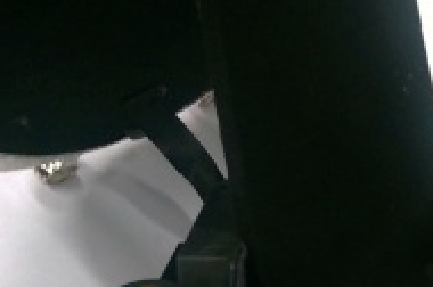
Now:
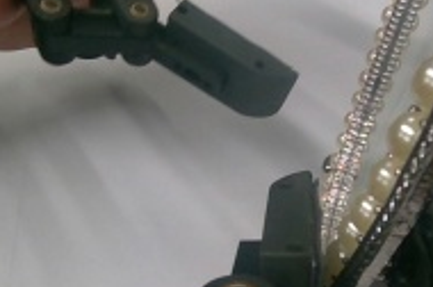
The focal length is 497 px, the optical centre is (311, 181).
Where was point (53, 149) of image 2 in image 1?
out of view
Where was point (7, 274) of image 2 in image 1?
out of view
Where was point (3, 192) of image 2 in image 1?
out of view
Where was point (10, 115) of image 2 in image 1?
out of view
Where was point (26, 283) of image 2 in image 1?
out of view
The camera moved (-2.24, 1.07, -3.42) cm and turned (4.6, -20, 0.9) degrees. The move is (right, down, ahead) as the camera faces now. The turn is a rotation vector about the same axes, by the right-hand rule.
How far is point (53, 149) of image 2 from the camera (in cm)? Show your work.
In image 1: out of view, so can't triangulate
Depth by eye ≈ 24.6 cm
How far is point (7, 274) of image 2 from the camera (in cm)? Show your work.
In image 1: out of view, so can't triangulate
Depth by eye ≈ 20.0 cm
